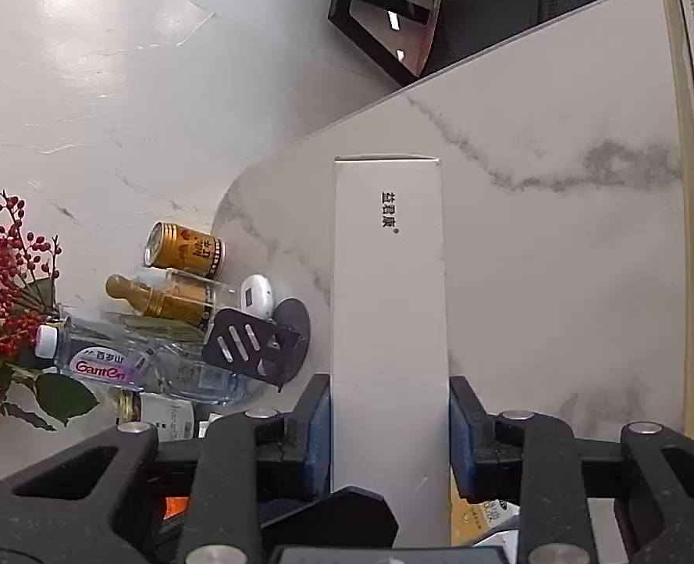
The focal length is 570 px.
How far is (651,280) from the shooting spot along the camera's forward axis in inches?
12.05

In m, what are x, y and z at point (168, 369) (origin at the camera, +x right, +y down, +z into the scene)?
(-0.191, 0.093, 0.600)

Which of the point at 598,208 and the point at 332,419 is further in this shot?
the point at 598,208

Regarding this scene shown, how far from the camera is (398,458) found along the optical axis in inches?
5.04

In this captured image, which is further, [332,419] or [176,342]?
[176,342]

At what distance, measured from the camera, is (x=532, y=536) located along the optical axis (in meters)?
0.063

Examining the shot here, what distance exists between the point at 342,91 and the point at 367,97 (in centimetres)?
6.0

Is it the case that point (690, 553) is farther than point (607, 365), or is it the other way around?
point (607, 365)

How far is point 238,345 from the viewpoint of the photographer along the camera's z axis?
0.541 meters

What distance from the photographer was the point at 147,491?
8.5 centimetres

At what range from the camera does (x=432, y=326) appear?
13.4 cm

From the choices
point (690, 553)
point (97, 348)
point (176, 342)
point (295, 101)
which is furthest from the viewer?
point (295, 101)

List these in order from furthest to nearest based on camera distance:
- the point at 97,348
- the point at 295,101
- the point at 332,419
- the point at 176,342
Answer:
the point at 295,101 > the point at 176,342 > the point at 97,348 > the point at 332,419

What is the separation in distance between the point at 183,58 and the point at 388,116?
43.0 centimetres

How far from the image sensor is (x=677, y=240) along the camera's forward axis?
0.297 metres

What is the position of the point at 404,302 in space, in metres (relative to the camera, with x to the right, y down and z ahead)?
(0.013, 0.005, 0.136)

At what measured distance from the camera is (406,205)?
14.2cm

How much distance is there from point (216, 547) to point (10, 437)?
0.708m

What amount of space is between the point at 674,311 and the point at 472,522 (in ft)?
0.572

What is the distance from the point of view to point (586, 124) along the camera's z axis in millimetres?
368

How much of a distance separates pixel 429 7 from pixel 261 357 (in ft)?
2.925

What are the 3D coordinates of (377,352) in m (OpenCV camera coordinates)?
(0.007, 0.016, 0.133)

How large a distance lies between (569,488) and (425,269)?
73mm
